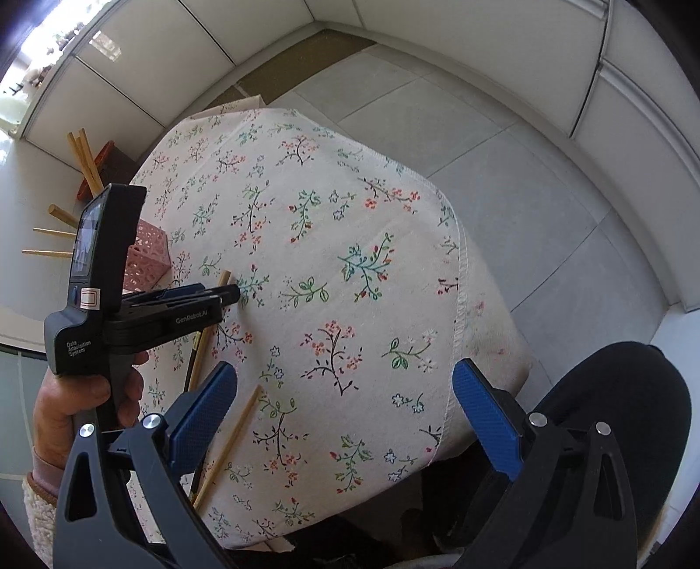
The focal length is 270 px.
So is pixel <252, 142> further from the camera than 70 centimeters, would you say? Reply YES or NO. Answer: NO
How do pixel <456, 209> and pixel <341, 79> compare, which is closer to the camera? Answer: pixel <456, 209>
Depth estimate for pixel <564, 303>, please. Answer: 36.8 centimeters
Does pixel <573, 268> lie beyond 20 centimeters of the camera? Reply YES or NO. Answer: YES
